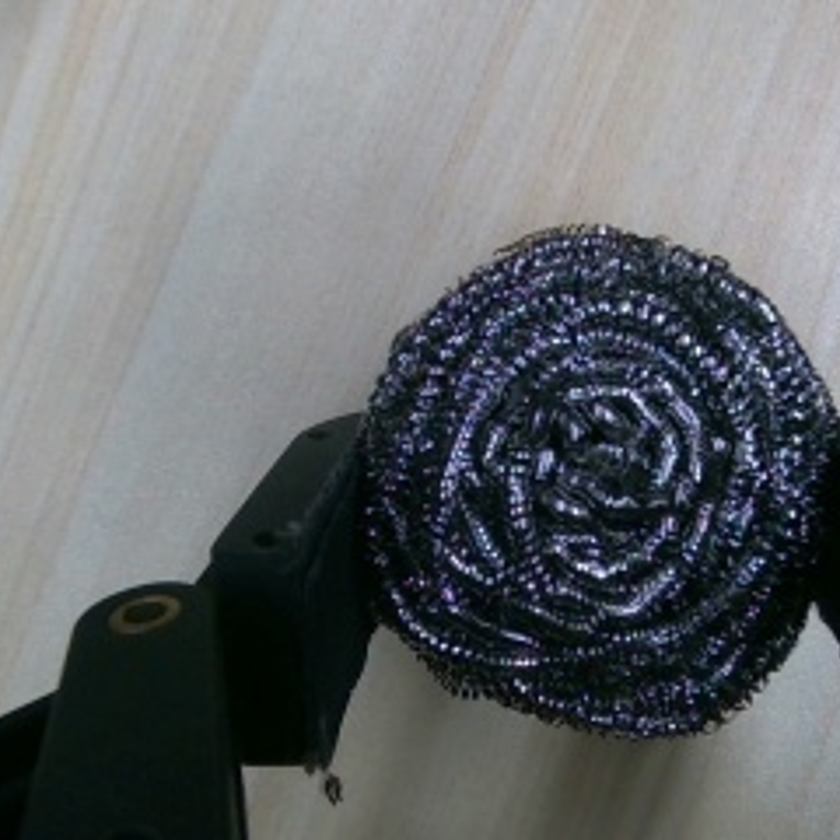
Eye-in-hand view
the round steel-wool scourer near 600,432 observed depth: 8.3 cm
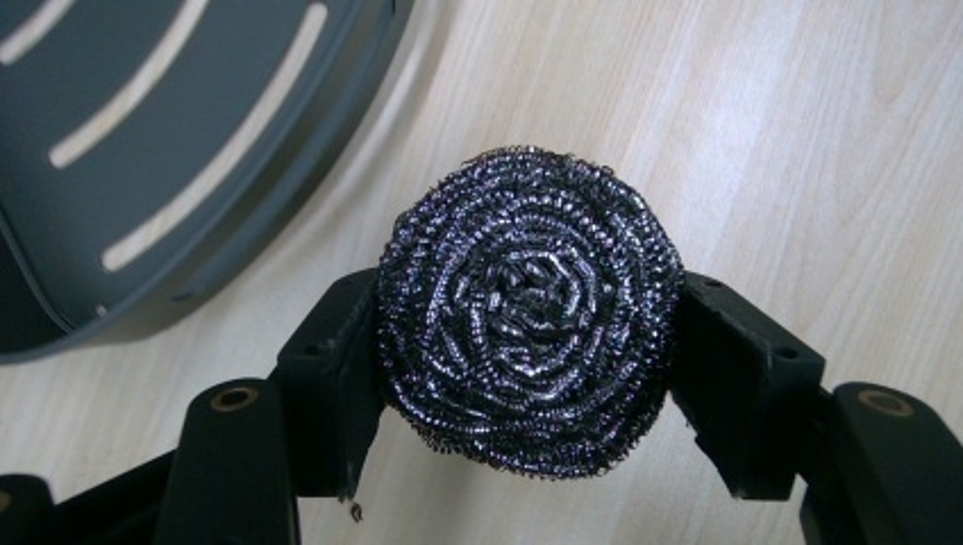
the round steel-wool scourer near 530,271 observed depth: 8.4 cm
